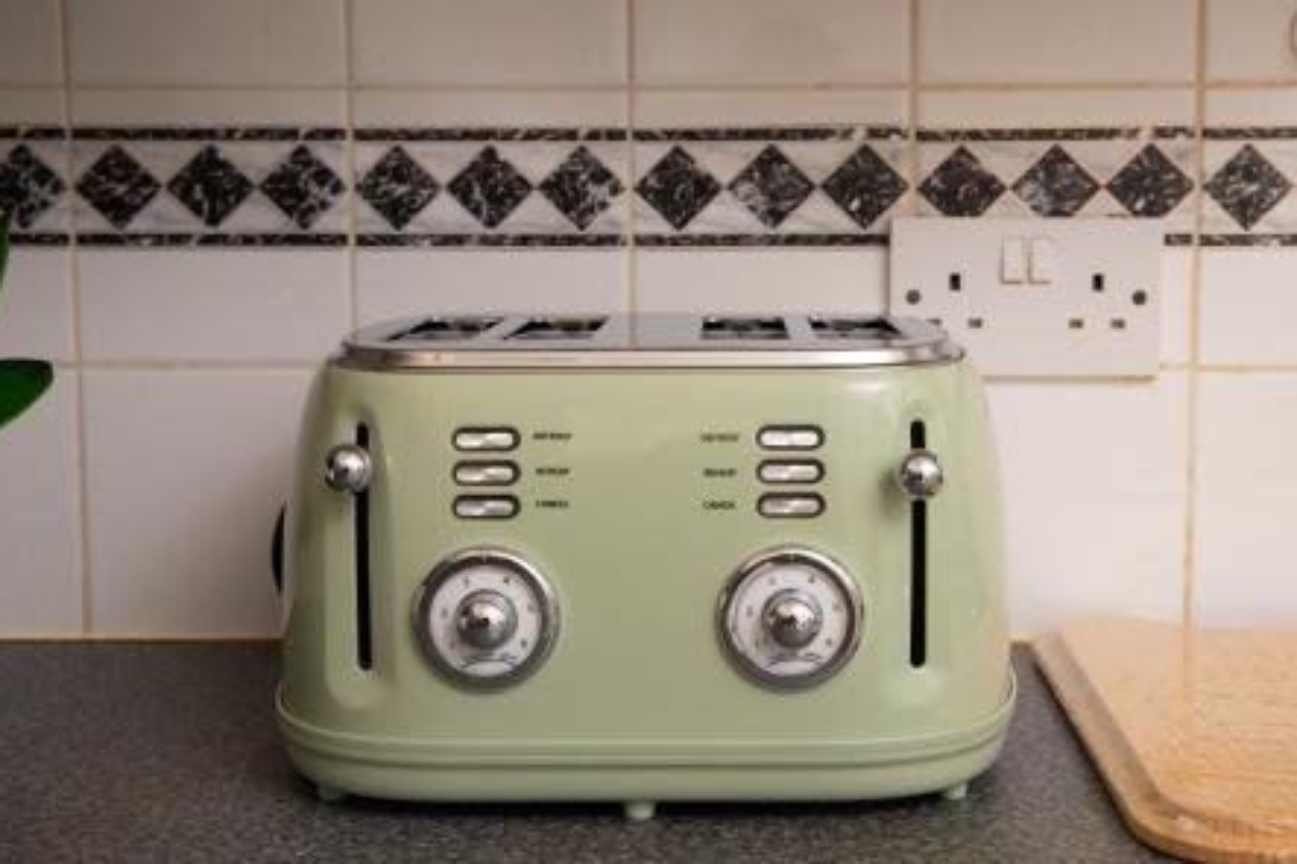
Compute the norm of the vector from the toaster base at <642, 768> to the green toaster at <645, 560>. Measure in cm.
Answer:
8.9 cm.
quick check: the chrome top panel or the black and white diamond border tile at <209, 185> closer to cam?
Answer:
The chrome top panel.
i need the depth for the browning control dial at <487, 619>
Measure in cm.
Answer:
91.9 cm.
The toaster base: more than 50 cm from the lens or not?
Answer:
Yes.
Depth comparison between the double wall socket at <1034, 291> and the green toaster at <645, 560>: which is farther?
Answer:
The double wall socket.
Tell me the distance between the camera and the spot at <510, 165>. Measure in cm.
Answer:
122.1 cm.
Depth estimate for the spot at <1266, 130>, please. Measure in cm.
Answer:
121.7 cm.
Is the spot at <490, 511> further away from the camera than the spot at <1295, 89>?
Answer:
No.
